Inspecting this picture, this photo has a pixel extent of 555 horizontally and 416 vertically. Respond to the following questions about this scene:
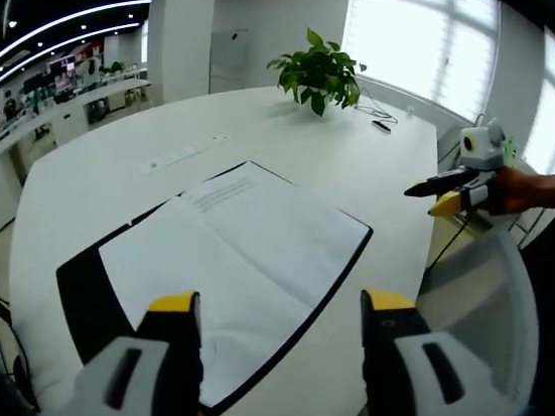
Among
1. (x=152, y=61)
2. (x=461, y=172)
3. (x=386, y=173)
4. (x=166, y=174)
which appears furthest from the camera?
(x=152, y=61)

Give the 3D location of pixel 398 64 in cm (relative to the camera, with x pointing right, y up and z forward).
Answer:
(130.2, 151.7, 161.8)

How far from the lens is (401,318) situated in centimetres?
6.9

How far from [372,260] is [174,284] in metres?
0.297

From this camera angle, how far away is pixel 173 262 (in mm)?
270

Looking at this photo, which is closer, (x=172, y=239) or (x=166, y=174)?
(x=172, y=239)

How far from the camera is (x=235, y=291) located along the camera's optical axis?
250 millimetres

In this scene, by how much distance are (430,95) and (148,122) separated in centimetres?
246.3

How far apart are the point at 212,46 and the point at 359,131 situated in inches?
132.25

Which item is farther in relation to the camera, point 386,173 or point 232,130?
point 232,130

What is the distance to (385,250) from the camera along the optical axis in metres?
0.331

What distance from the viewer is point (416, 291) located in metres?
0.267

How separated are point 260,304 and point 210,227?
149mm

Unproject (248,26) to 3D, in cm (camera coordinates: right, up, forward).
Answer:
(-44.7, 265.8, 226.2)

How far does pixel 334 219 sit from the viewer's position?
1.181ft

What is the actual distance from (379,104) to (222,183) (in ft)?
5.266

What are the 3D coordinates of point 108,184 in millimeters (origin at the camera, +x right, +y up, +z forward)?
(-399, 48, 381)

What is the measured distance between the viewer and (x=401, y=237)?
357mm

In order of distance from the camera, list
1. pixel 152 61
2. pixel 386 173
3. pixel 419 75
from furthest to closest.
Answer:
1. pixel 152 61
2. pixel 419 75
3. pixel 386 173

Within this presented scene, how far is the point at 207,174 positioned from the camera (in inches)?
17.42

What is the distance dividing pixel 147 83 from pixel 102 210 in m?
2.178

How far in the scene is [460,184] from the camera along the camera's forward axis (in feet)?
0.815

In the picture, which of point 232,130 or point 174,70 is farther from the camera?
point 174,70
